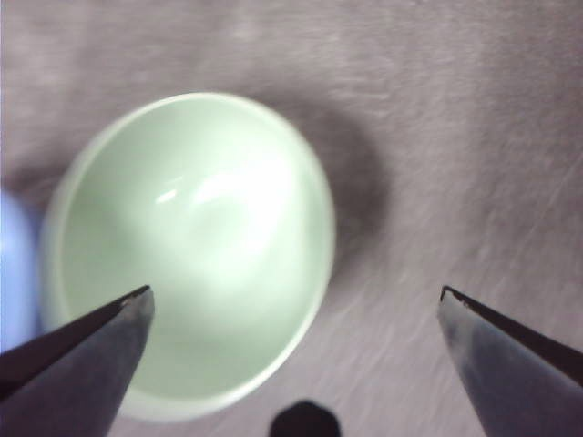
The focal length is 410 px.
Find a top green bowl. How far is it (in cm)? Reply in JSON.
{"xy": [199, 199], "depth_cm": 22.4}
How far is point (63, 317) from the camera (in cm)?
17.7
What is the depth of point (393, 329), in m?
0.200
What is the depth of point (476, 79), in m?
0.210
